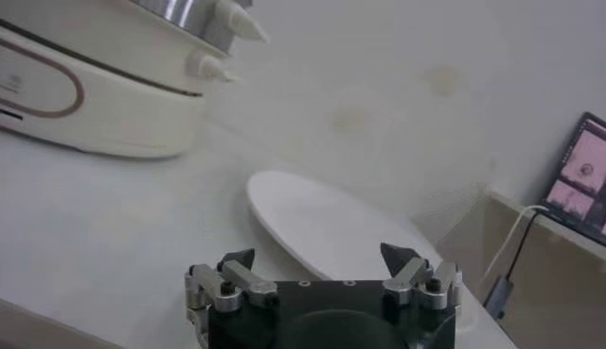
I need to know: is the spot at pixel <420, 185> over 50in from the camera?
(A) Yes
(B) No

B

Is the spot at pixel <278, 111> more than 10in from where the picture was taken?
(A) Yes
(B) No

A

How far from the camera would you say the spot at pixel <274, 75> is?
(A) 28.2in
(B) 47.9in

A

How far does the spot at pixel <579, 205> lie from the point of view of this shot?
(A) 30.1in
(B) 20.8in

A

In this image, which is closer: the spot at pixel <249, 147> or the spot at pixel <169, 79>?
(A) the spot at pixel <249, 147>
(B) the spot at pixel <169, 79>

B

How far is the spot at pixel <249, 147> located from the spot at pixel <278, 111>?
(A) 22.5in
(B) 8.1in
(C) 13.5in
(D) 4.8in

D

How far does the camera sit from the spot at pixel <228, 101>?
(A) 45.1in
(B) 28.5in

B

